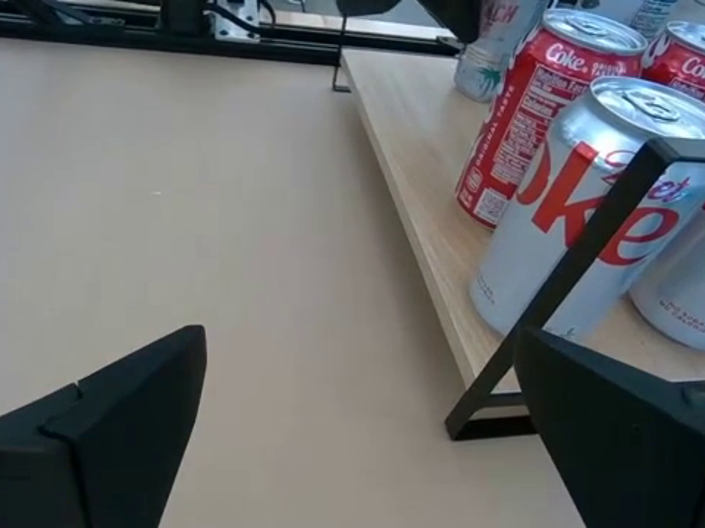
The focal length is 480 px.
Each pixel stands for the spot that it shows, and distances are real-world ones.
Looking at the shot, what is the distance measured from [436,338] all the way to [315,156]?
0.211 meters

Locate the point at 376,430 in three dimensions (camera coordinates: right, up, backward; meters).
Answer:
(0.012, -0.087, -0.250)

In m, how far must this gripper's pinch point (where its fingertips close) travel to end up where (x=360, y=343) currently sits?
0.183

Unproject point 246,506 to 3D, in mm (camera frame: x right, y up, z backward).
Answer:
(-48, -110, -210)

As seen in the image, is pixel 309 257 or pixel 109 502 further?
pixel 309 257

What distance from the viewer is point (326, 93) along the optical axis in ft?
1.733

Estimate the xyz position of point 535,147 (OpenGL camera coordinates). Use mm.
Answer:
(101, 65, -271)

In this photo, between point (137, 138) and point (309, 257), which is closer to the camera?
point (309, 257)

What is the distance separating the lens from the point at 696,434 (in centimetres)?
6.4

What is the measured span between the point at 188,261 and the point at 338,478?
0.168m

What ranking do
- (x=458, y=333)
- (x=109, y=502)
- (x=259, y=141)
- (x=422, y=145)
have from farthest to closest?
(x=259, y=141) → (x=422, y=145) → (x=458, y=333) → (x=109, y=502)

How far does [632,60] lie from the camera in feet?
0.801

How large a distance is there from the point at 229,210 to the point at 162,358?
0.286 meters

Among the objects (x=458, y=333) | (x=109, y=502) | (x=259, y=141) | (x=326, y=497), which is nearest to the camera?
(x=109, y=502)

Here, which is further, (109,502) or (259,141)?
(259,141)

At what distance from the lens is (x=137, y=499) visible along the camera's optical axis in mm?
73

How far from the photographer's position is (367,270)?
13.27 inches

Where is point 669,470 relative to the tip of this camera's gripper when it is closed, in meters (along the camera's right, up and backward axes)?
(0.041, -0.010, 0.041)

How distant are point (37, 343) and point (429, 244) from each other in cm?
23.3

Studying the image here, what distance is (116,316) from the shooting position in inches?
10.56

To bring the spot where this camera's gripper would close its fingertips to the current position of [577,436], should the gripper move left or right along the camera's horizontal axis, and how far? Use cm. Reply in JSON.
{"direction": "right", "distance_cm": 3.7}

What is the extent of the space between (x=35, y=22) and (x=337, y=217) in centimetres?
40.6

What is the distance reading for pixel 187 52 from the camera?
53.3cm

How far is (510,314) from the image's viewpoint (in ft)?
0.792

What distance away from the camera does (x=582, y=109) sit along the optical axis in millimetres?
193

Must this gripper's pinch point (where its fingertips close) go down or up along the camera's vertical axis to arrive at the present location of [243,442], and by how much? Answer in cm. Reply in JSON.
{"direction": "down", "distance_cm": 6.9}
